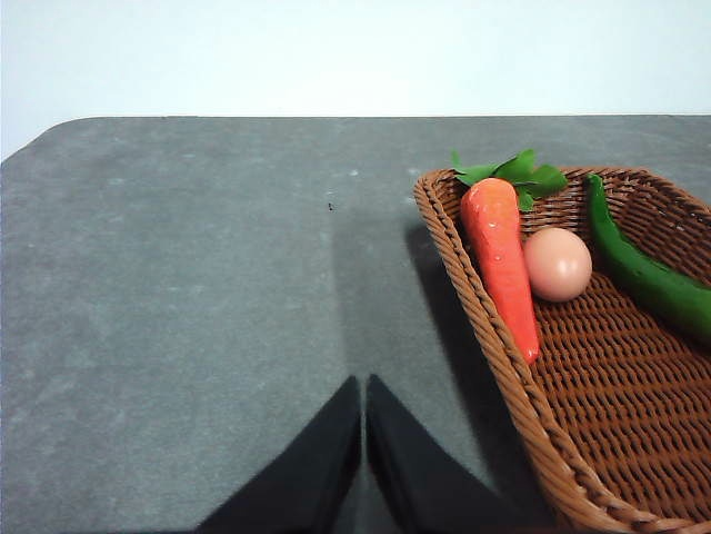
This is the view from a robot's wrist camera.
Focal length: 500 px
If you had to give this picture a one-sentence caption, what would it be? A carrot, an egg and a long green pepper lie in a brown wicker basket on a grey table.
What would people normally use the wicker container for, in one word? Storage
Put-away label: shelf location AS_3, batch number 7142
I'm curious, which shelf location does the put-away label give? AS_3
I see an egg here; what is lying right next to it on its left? The orange-red carrot
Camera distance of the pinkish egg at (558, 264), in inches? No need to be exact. 12 in
